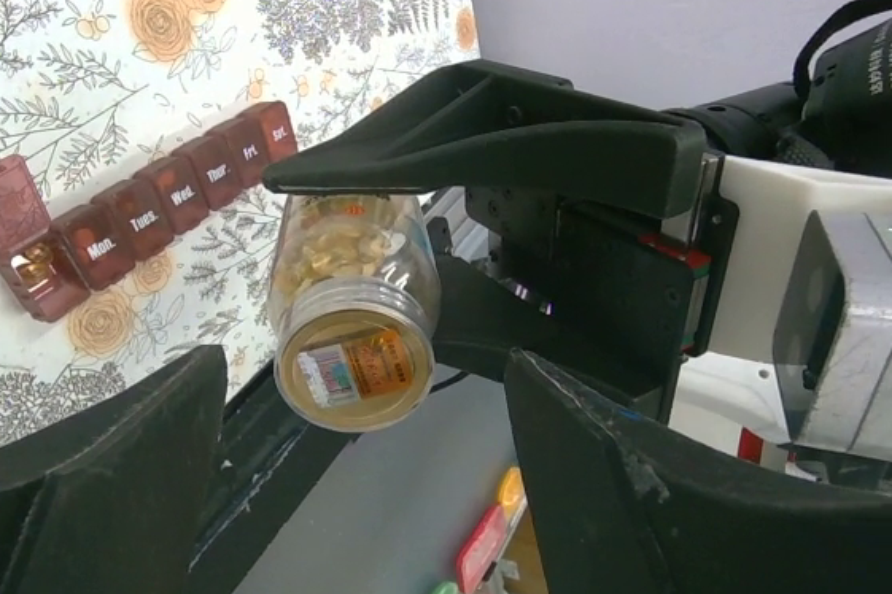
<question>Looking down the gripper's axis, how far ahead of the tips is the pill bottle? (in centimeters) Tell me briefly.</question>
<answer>Around 0.7 cm forward.</answer>
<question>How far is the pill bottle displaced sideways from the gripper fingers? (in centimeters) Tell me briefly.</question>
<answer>Maybe 0.3 cm left.</answer>
